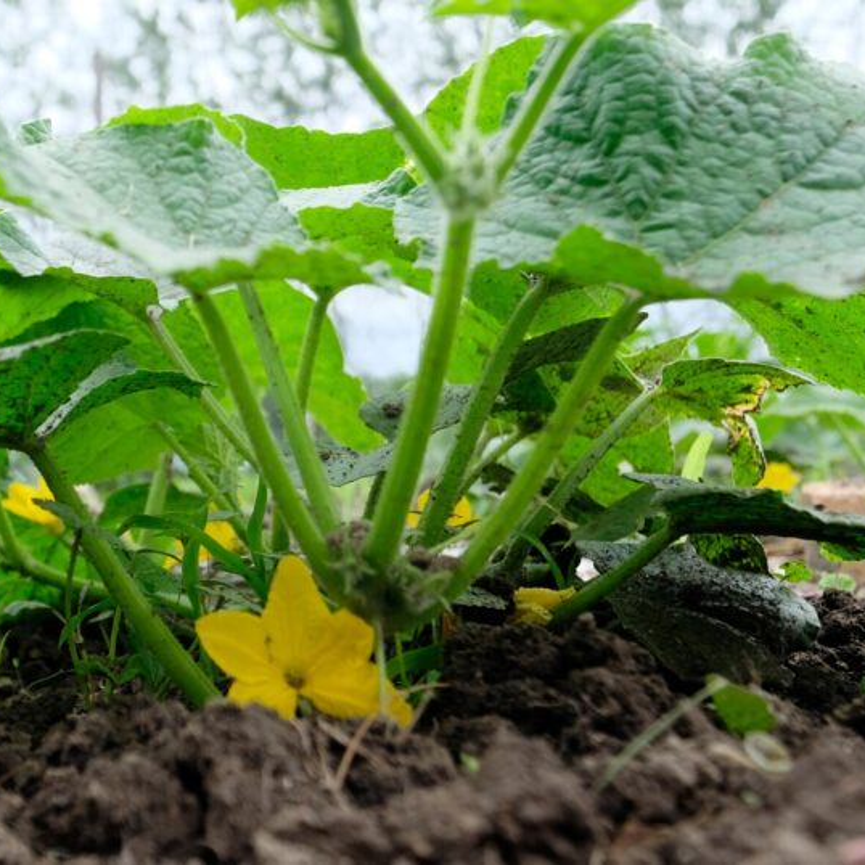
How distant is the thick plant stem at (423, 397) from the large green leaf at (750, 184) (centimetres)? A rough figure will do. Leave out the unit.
10
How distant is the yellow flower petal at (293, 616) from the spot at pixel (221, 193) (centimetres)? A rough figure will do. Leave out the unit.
11
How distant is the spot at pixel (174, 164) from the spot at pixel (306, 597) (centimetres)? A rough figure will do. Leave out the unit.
12
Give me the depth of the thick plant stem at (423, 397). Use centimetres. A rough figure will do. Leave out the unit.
36
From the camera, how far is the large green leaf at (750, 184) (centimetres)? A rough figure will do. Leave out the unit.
38
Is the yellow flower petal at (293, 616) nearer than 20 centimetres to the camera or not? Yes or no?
no
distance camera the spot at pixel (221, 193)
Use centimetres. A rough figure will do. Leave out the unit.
40
